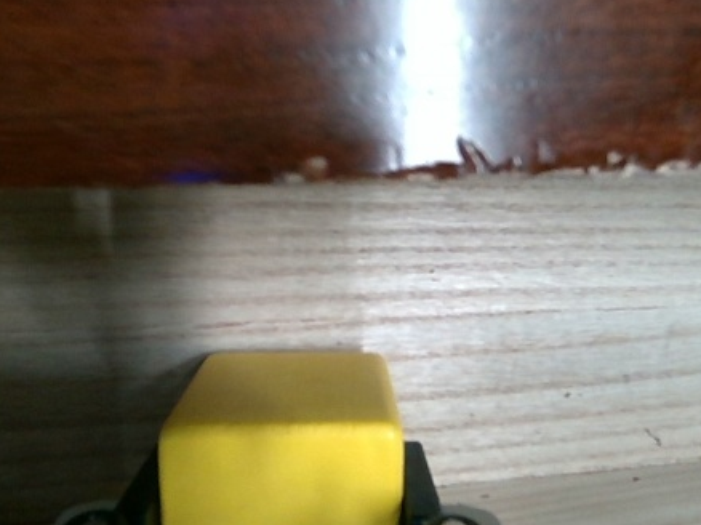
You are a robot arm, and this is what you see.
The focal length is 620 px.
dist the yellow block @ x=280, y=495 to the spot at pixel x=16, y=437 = 8.4 cm
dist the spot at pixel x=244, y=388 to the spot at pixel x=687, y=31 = 11.8 cm
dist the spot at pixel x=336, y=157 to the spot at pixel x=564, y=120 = 3.3 cm
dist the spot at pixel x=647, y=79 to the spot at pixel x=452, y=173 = 3.2 cm
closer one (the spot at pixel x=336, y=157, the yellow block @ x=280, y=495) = the spot at pixel x=336, y=157
